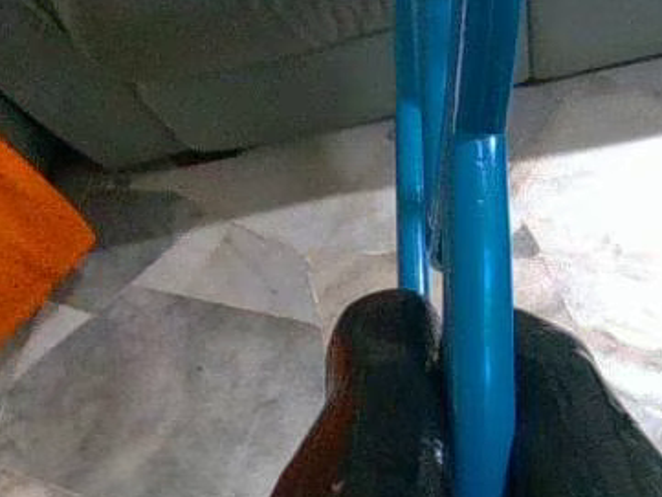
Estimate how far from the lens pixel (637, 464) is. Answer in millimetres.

60 millimetres.

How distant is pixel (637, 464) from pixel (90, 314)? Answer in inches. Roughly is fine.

42 inches.

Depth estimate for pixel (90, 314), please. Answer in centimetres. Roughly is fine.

106 centimetres.

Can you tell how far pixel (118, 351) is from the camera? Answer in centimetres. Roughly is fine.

101 centimetres.

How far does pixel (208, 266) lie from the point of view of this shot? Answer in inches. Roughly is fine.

41 inches.

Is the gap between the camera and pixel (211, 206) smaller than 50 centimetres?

No.

